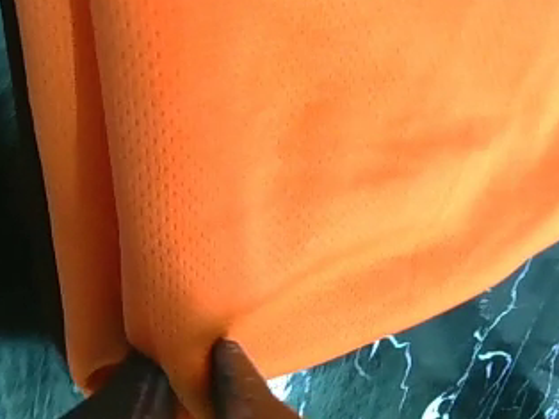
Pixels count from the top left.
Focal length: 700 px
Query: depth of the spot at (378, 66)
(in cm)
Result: Roughly 14 cm from the viewpoint.
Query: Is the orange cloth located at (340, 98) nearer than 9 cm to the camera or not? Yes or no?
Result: no
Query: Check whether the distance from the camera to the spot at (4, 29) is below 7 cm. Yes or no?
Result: no
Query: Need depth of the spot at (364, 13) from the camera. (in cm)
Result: The camera is 13 cm from the spot at (364, 13).
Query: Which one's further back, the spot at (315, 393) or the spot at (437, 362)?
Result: That would be the spot at (437, 362).
